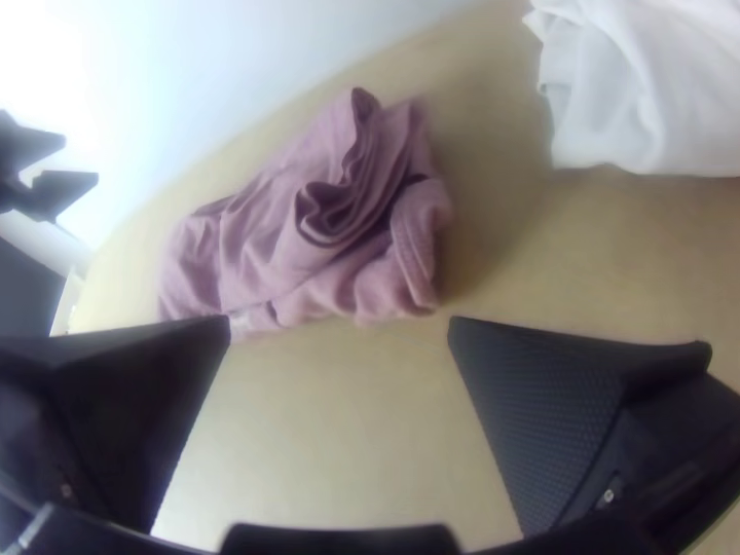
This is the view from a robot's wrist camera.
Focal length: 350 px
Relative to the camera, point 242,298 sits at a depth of 217 millimeters.
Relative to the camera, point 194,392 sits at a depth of 85 millimeters.
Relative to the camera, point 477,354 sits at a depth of 94 millimeters.
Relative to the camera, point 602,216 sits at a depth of 148 millimeters.
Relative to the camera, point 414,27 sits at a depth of 396 millimeters.
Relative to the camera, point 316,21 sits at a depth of 387 millimeters.
